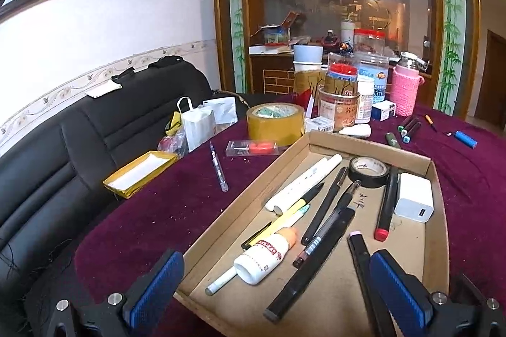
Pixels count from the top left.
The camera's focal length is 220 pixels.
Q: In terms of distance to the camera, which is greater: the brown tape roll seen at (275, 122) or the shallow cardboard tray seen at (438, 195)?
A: The brown tape roll.
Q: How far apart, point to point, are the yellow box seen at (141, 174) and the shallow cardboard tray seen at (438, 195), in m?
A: Just about 0.964m.
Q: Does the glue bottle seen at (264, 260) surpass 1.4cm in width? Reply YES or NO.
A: YES.
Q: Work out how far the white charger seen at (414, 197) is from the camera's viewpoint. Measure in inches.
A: Estimated at 8.7in.
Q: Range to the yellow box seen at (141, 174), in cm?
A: About 79.8cm from the camera.
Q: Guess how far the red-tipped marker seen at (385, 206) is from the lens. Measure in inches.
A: Approximately 9.1in.
